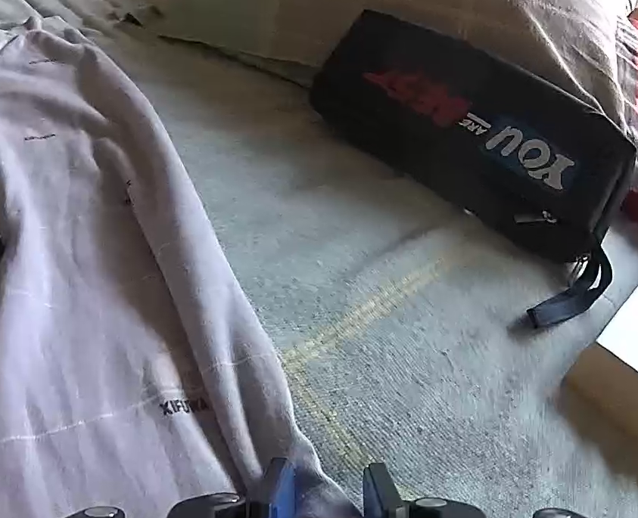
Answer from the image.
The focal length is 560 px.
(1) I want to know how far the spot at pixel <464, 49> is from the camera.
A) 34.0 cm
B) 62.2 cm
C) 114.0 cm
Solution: A)
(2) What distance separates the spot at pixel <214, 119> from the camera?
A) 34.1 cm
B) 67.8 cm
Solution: A)
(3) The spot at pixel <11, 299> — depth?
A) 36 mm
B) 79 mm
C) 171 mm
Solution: C)
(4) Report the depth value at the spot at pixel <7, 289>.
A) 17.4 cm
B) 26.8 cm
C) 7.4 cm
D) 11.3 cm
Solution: A)
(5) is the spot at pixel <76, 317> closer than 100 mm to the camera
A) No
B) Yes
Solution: A)
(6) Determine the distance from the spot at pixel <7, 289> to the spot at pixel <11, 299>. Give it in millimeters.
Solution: 6 mm.
